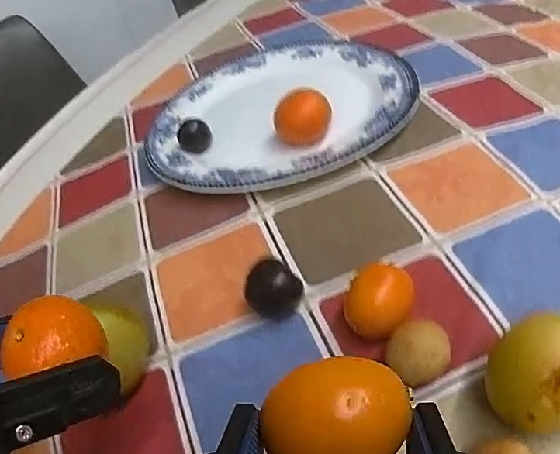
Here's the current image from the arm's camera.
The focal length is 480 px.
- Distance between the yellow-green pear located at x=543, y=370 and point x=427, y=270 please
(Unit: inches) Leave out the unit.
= 3.9
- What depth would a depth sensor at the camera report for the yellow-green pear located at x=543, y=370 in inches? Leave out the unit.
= 5.4
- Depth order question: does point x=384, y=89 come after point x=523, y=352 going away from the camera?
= Yes.
